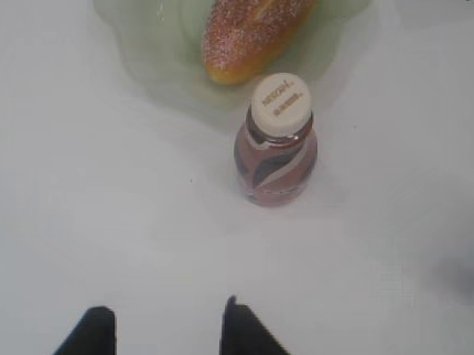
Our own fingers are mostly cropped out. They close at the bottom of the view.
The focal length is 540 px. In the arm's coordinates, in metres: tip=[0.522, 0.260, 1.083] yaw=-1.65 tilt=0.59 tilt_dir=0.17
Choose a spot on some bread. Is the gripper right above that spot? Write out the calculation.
Bread: pixel (258, 13)
Spot straight below the gripper: (227, 323)
Gap right in the picture ≈ 0.030 m
Gap up in the picture ≈ 0.228 m
Picture right, in the arm's axes = (cos(yaw), sin(yaw)) = (cos(-1.65), sin(-1.65)) = (-0.079, -0.997)
Picture up, in the arm's axes = (-sin(yaw), cos(yaw)) = (0.997, -0.079)
Move = gap right · picture right + gap up · picture up = 0.030 · (-0.079, -0.997) + 0.228 · (0.997, -0.079) = (0.225, -0.048) m
Goal = tip + move = (0.522, 0.260) + (0.225, -0.048) = (0.747, 0.212) m
Distance to move = √(0.225² + (-0.048)²) = 0.230 m
Lined up (within 0.02 m)? 0.230 ≥ 0.02, so no
